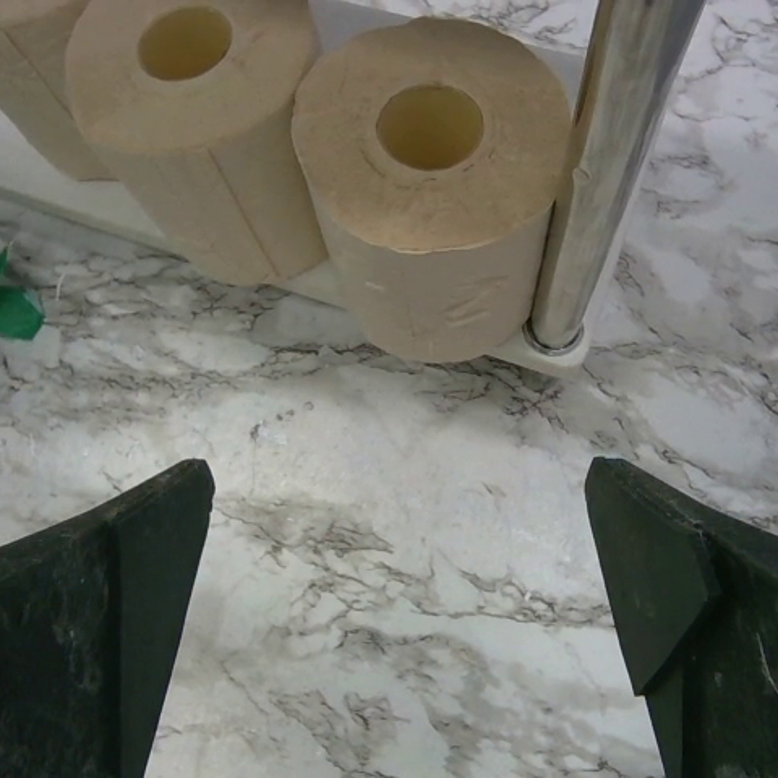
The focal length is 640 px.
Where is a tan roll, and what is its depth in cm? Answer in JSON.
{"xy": [430, 130], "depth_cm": 26.2}
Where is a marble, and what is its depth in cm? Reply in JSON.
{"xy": [401, 616], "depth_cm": 35.0}
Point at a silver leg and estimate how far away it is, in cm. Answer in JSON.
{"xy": [639, 39], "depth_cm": 14.8}
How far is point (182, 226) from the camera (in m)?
0.296
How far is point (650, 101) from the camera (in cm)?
16.6
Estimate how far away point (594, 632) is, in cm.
34.1
